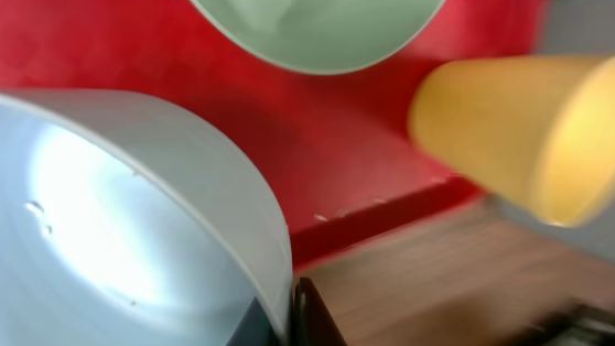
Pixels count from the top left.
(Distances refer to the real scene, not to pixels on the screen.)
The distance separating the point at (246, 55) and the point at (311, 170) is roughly 6.8 centimeters.
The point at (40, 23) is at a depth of 11.8 centimeters.
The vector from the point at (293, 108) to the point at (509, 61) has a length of 10.6 centimeters.
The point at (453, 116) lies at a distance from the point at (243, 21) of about 11.1 centimeters.
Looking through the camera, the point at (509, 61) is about 17.4 centimeters away.
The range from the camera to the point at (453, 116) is 18.1 centimeters.
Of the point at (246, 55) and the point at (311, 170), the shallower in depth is the point at (246, 55).
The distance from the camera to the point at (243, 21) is 14.7 centimeters.
